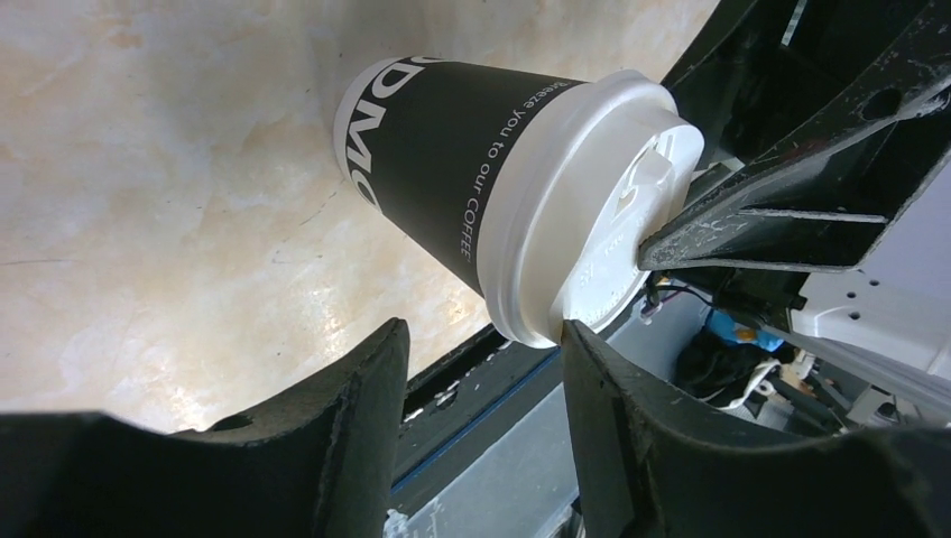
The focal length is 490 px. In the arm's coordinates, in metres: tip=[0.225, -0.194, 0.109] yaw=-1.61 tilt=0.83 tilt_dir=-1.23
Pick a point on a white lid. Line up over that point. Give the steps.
White lid: pixel (592, 182)
Going straight down, the gripper lands at: (317, 221)
Error right in the picture ~ 0.018 m
Error up in the picture ~ 0.051 m
Picture right, in the arm's axes = (cos(yaw), sin(yaw)) = (cos(-1.61), sin(-1.61)) = (-0.039, -0.999)
Picture up, in the arm's axes = (-sin(yaw), cos(yaw)) = (0.999, -0.039)
Move = error right * picture right + error up * picture up = 0.018 * (-0.039, -0.999) + 0.051 * (0.999, -0.039) = (0.050, -0.020) m
Goal = tip + move = (0.225, -0.194) + (0.050, -0.020) = (0.275, -0.214) m
Length of the move = sqrt(0.050**2 + (-0.020)**2) = 0.054 m
Lined up already (within 0.02 m)? 0.054 >= 0.02, so no
